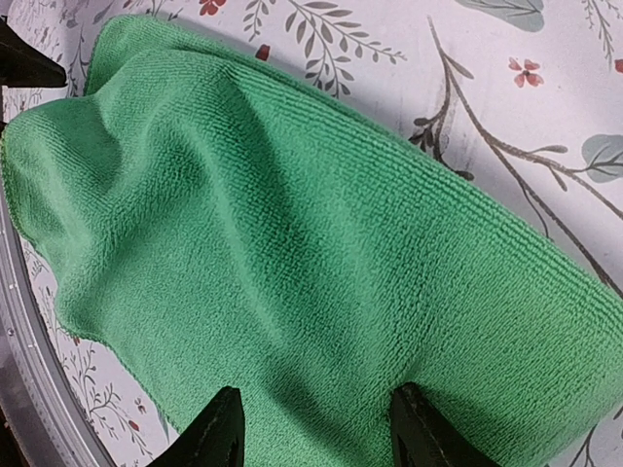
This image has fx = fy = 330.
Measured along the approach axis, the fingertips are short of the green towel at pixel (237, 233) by 2.7cm.
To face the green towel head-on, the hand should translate 2.4cm left and 4.4cm up.
